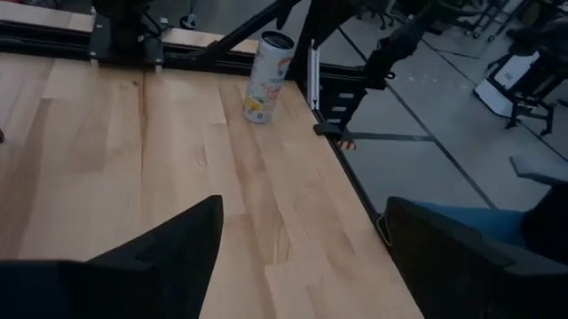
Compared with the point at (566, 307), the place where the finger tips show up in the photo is higher.
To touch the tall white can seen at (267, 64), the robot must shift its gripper 0.041 m to the left, 0.047 m up and 0.389 m forward.
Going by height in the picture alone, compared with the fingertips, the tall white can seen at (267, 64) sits higher.
